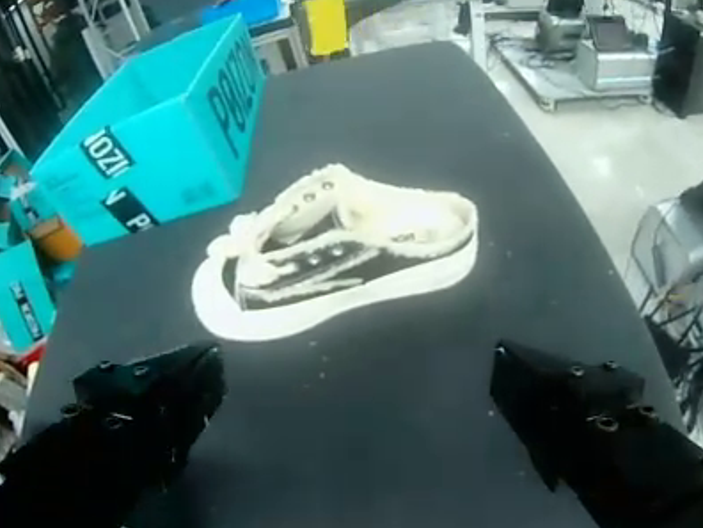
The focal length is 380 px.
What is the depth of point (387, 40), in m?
2.765
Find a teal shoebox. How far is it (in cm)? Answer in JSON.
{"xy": [153, 152], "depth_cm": 39.0}
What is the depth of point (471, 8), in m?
1.172
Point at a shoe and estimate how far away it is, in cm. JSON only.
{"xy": [347, 240], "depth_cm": 25.0}
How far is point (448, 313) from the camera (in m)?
0.298
